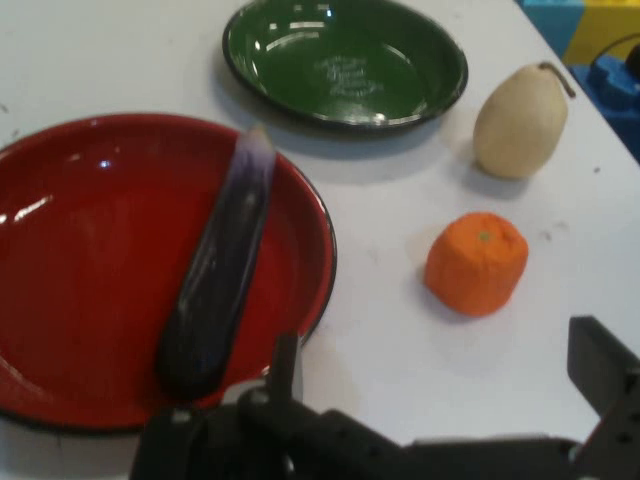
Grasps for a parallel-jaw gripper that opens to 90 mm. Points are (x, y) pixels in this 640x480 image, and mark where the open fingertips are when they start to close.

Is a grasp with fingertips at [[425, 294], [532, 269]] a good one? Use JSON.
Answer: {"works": true}

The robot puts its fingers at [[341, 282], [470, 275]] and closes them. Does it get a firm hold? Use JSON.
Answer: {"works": false, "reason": "finger_hits_object"}

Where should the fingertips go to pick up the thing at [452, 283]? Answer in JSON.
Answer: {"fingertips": [[417, 242], [529, 297]]}

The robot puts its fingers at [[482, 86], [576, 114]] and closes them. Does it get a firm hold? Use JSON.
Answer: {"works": true}

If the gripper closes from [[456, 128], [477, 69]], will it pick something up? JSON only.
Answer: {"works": false, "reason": "misses"}

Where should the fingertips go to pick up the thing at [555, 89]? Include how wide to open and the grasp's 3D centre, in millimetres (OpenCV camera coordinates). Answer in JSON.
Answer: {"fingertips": [[489, 85], [561, 141]], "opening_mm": 77, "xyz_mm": [157, -99, 472]}

